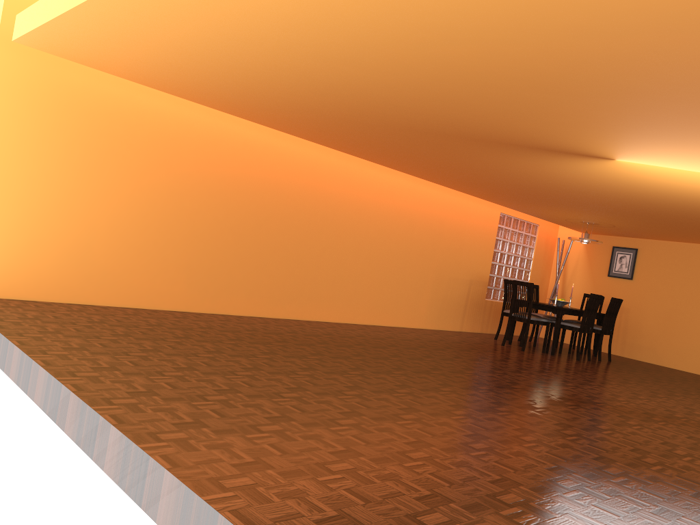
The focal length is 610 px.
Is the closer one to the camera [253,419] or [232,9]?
[253,419]

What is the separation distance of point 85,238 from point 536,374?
3.92m

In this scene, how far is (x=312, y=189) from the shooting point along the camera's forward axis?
20.3ft

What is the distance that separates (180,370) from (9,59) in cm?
273

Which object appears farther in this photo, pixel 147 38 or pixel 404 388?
pixel 404 388

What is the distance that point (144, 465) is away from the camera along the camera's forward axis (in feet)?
6.29

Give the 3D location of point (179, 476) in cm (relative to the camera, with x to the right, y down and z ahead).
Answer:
(-50, 63, 178)

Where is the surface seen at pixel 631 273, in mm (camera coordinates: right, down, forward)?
(4049, 152, 8705)

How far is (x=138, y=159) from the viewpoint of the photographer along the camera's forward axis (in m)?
4.93

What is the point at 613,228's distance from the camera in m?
8.11

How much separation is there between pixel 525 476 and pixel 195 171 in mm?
3925

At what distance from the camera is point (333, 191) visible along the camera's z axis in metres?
6.38

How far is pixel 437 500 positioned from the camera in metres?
1.95

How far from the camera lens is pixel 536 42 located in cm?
247

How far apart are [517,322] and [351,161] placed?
163 inches

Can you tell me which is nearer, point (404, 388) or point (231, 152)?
point (404, 388)

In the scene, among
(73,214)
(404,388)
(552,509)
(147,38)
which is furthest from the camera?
(73,214)

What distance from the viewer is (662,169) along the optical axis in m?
4.27

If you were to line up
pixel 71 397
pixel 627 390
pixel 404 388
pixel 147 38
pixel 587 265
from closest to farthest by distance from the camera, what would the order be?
pixel 71 397, pixel 147 38, pixel 404 388, pixel 627 390, pixel 587 265

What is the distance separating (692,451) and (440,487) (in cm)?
201

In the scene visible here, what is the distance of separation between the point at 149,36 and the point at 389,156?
2794mm

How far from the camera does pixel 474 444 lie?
8.81ft

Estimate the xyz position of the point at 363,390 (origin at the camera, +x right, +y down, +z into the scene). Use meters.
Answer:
(0.07, 0.72, 3.40)
